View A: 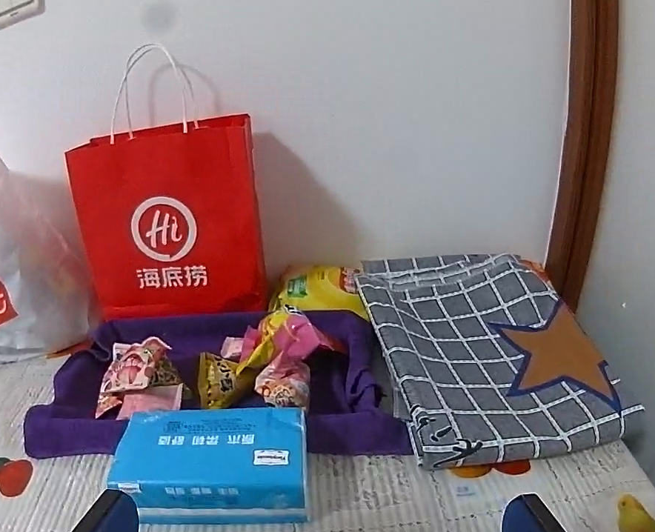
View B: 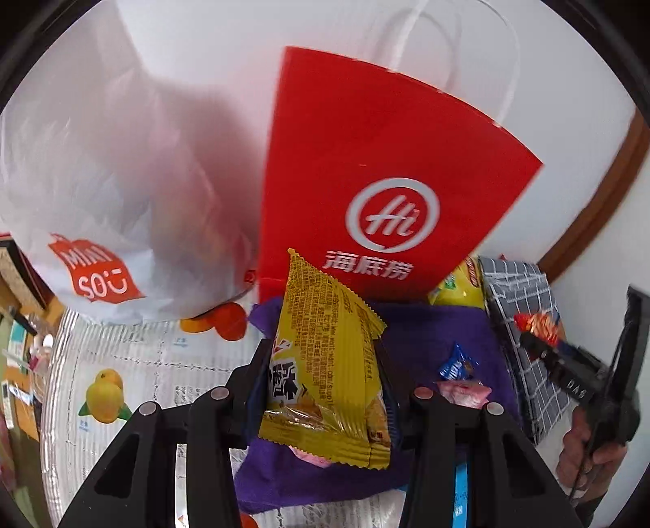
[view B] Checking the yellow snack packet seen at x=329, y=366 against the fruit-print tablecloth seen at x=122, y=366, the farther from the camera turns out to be the fruit-print tablecloth.
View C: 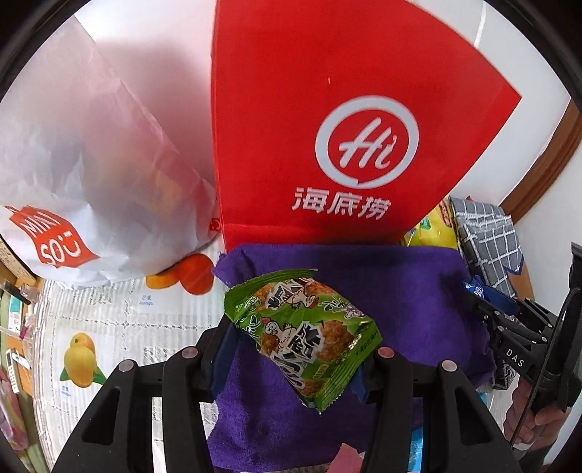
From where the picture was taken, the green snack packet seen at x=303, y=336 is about 86mm away.
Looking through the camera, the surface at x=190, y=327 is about 199mm away.
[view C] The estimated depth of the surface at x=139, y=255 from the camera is 170mm.
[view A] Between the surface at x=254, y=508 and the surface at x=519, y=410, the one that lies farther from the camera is the surface at x=519, y=410.
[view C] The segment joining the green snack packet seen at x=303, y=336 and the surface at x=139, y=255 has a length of 166mm.
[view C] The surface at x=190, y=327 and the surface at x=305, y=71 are 230mm apart.
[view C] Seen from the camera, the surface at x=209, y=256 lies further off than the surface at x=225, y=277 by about 52mm.
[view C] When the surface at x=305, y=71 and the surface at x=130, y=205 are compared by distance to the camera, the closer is the surface at x=305, y=71.
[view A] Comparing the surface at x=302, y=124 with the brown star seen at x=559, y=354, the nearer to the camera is the brown star seen at x=559, y=354.
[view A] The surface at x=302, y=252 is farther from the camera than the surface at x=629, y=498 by 368mm.
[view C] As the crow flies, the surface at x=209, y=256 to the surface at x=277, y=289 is 163mm.
